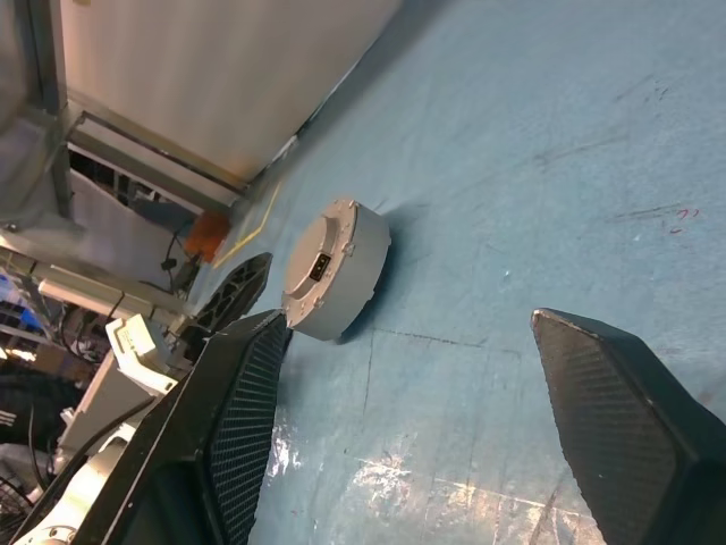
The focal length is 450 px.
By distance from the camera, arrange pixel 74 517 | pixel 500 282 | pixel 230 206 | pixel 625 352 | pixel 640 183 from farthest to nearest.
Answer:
1. pixel 230 206
2. pixel 74 517
3. pixel 500 282
4. pixel 640 183
5. pixel 625 352

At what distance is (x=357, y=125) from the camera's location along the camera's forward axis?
19.10 inches

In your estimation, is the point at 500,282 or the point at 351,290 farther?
the point at 351,290

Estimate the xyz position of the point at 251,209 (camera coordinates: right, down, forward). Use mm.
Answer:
(-197, -120, 831)

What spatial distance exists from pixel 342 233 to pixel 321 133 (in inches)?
15.63

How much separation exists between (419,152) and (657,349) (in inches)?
8.81

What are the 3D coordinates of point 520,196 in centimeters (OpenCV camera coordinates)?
(7.4, -3.5, 20.4)

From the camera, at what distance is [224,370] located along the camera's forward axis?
0.073m

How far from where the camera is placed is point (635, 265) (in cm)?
14.3

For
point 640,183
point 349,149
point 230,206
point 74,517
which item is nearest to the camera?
point 640,183

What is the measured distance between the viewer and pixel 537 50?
0.246 m

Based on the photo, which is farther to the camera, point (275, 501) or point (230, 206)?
point (230, 206)

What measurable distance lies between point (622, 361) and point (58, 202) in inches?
48.20

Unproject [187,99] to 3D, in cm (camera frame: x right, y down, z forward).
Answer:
(-29.8, -30.7, 78.2)

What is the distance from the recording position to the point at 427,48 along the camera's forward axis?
405 millimetres

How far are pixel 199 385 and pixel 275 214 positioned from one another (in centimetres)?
59.3

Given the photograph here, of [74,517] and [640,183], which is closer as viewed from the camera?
[640,183]

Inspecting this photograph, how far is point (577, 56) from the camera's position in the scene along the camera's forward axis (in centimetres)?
21.3

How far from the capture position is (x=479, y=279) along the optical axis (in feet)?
0.666

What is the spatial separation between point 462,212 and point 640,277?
10.9 cm

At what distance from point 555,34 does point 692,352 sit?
0.627ft

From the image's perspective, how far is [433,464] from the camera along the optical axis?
17.8cm

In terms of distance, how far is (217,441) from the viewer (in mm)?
63
